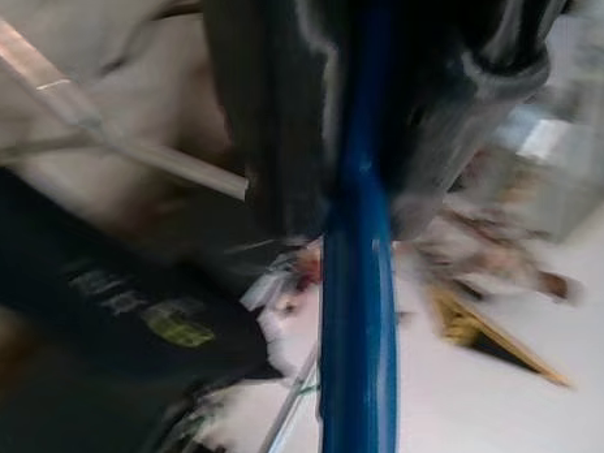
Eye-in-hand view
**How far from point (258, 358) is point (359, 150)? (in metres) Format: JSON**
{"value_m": 0.801}

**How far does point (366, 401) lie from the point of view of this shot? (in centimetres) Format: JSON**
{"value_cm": 7.0}

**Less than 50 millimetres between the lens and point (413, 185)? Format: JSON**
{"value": false}

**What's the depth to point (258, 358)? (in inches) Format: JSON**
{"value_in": 32.9}

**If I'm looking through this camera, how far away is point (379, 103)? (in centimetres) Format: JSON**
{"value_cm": 6.8}

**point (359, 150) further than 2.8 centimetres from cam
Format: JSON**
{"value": true}

